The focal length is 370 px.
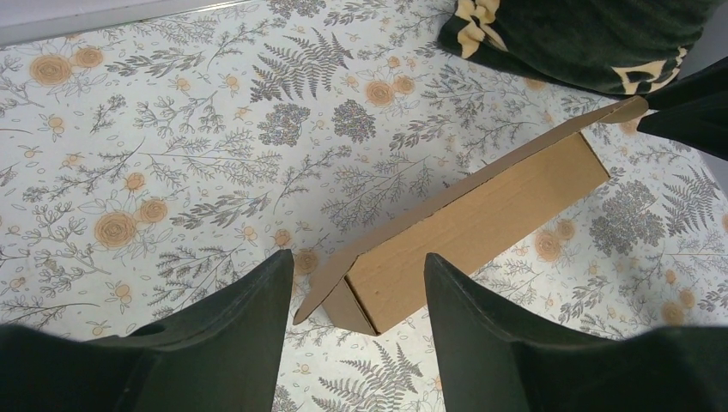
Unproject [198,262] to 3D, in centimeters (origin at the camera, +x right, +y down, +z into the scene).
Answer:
(-18.2, 5.7, 40.2)

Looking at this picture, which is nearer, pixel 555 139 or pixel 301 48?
pixel 555 139

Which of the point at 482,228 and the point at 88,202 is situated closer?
the point at 482,228

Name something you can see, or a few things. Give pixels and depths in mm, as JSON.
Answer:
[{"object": "box", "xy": [489, 215], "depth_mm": 290}]

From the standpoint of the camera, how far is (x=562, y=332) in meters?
0.073

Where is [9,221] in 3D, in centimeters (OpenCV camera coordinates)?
(-36.0, 1.2, 36.9)

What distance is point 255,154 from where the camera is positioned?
44.6 centimetres

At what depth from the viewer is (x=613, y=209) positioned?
0.556 metres

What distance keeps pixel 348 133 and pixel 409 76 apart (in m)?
0.132

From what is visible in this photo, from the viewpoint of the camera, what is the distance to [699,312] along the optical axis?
546mm

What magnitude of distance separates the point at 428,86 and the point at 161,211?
385mm

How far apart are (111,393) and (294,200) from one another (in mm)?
402

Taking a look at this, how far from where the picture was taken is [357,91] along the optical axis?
501mm

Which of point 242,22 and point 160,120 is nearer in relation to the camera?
point 160,120

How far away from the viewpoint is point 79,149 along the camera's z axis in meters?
0.401

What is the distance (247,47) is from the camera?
0.479m

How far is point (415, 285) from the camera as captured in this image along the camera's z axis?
263mm

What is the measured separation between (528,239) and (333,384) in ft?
1.045
